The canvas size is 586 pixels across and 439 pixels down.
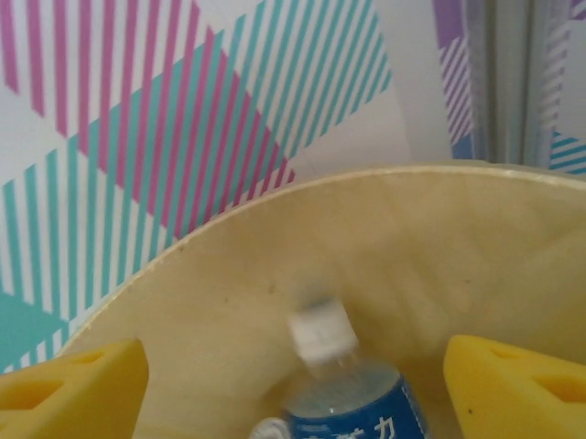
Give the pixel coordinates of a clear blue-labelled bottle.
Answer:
(352,407)

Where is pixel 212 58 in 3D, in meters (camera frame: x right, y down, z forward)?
(-0.038, -0.081, 0.179)

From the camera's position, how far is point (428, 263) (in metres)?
0.16

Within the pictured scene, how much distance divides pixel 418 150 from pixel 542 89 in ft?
0.30

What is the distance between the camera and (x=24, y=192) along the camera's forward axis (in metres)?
0.17

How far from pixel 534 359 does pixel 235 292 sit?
5.13 inches

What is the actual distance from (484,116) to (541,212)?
19.6 centimetres

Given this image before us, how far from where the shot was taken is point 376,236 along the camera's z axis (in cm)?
16.0

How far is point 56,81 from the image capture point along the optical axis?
0.16m

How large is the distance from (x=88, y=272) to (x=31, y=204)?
53 mm

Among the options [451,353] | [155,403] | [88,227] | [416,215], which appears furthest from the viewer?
[88,227]

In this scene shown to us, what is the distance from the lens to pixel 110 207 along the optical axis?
0.20 metres

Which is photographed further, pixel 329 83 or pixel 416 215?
pixel 329 83

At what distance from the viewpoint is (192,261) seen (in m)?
0.16

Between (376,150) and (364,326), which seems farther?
(376,150)

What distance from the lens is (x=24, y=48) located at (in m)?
0.14

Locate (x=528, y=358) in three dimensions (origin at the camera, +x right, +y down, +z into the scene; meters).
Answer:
(0.050, 0.029, 0.074)

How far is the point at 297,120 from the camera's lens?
0.22 m
